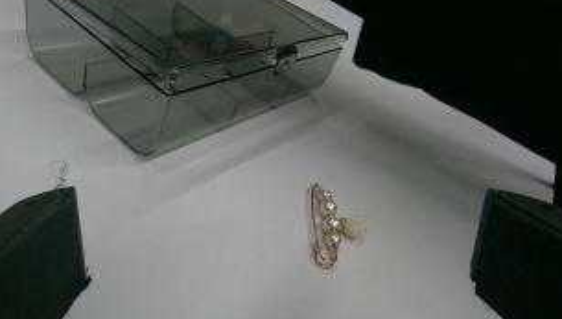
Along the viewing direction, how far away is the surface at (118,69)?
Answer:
The depth is 192 millimeters.
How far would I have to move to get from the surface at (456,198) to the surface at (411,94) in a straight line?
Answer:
Looks like 156 millimeters.
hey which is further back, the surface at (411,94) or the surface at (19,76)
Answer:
It would be the surface at (411,94).
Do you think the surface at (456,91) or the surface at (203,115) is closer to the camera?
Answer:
Pretty sure it's the surface at (203,115).
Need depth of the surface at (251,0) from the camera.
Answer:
The depth is 322 millimeters.
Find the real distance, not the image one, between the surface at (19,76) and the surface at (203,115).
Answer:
Approximately 112 millimeters.
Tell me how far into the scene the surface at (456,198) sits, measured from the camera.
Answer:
Maybe 301 millimeters.
